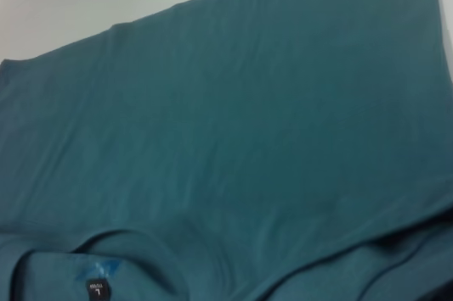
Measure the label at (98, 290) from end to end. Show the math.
True size: about 1.4 cm
Edge pixels: (98, 278), (98, 300)
Size in pixels = 300 - 278 = 22 px
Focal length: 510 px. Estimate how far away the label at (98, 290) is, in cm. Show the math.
Depth = focal length * true size / size in pixels = 510 * 1.4 / 22 = 32.5 cm
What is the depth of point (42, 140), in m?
0.526
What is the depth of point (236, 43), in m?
0.495
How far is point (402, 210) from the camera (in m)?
0.285
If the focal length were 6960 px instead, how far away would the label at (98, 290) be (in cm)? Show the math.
Depth = focal length * true size / size in pixels = 6960 * 1.4 / 22 = 442.9 cm
